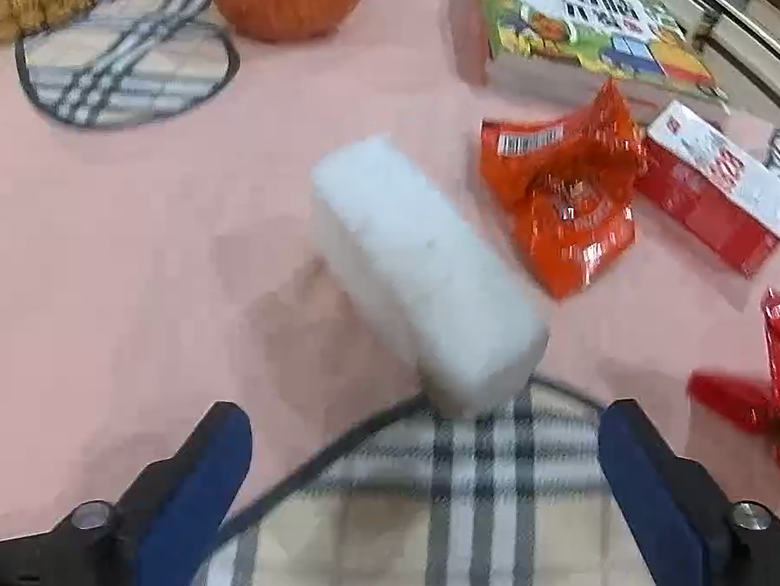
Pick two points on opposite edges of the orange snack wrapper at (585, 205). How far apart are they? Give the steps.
Real size ≈ 6.3 cm
Edges: (545, 122), (613, 260)
Size in the image = √((613 - 545)² + (260 - 122)²) = 154 px
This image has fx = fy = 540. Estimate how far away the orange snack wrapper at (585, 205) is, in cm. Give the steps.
Depth = focal length × real size / size in the image = 540 × 6.3 / 154 = 22.1 cm
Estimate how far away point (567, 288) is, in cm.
20.0
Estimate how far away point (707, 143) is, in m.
0.24
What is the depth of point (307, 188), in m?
0.21
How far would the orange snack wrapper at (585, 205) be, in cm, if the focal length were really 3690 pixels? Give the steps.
Depth = focal length × real size / size in the image = 3690 × 6.3 / 154 = 151.0 cm
